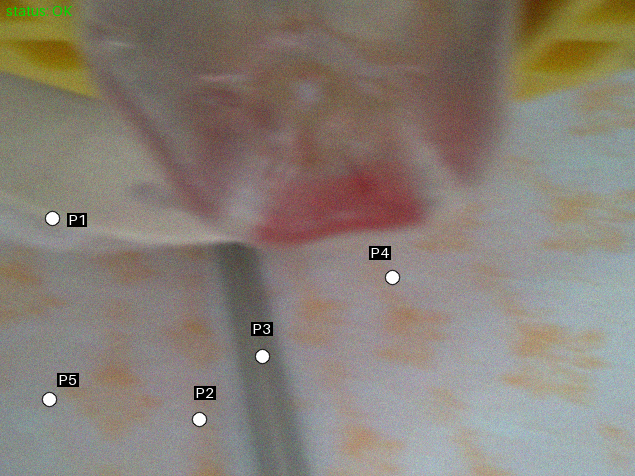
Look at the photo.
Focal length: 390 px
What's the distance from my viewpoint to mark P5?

0.219 m.

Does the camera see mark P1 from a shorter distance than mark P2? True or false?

True.

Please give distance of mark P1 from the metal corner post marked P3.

0.209 m.

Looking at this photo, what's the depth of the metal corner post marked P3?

0.346 m.

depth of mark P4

0.331 m.

